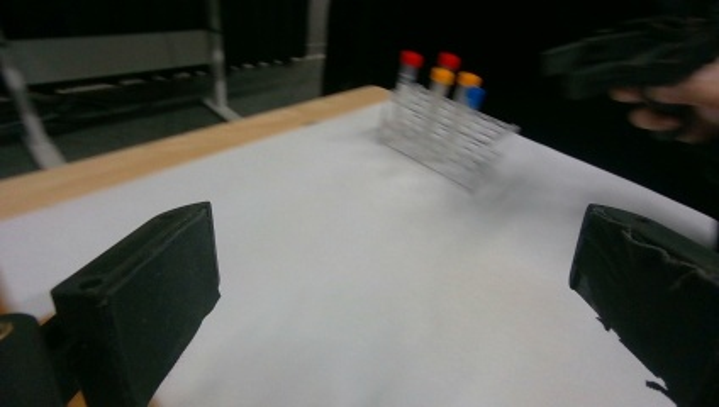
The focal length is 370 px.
- point [134, 50] depth from viewpoint: 1503 millimeters
- point [29, 167] observed depth: 1317 millimeters
- distance camera to point [216, 216]: 355 millimeters
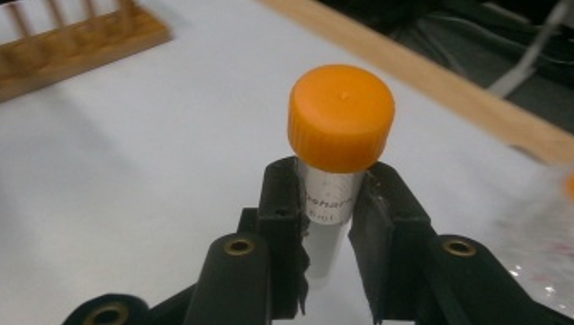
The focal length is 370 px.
- the orange cap located at [341, 118] depth from viewpoint: 65 millimeters
- point [99, 261] observed depth: 246 millimeters
- distance camera to point [435, 193]: 305 millimeters
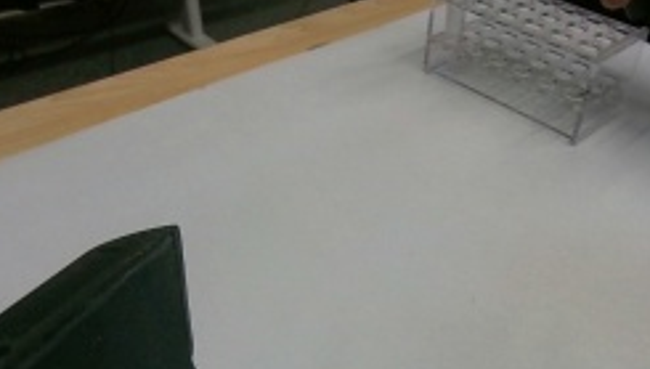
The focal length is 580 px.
- point [338, 25] depth from viewpoint: 637 millimeters
- point [210, 70] observed depth: 551 millimeters
- distance camera to point [168, 277]: 86 millimeters
